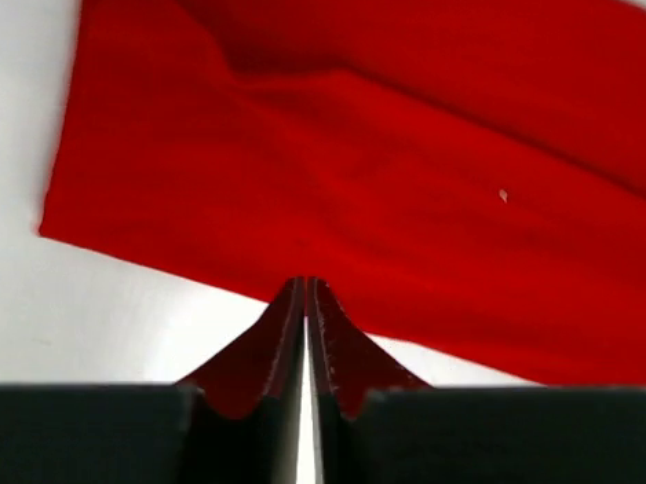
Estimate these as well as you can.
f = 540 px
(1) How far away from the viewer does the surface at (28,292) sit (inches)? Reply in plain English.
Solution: Depth: 11.1 in.
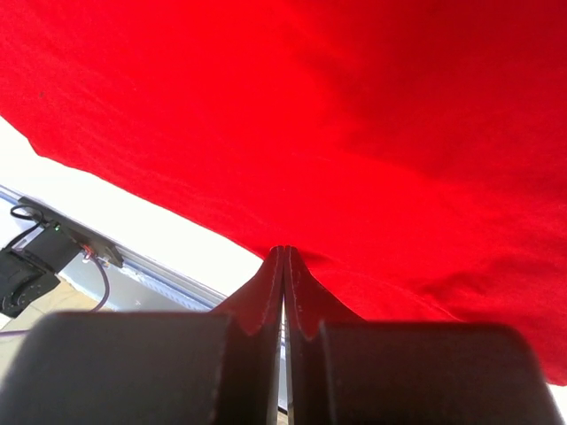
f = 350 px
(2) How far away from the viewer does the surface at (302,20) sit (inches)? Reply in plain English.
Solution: Depth: 5.7 in.
